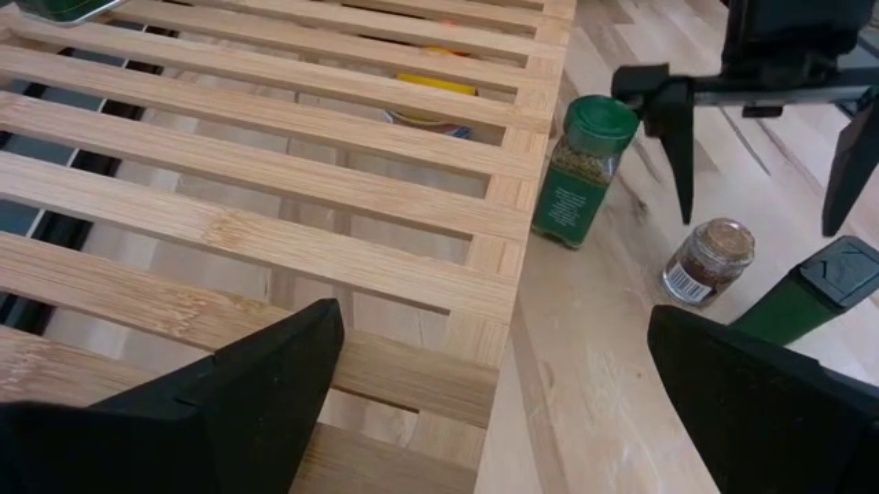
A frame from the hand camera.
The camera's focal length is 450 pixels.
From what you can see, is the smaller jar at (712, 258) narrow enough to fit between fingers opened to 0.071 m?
yes
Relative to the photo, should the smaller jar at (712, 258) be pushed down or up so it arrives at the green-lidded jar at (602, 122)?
up
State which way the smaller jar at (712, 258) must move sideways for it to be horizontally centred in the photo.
left
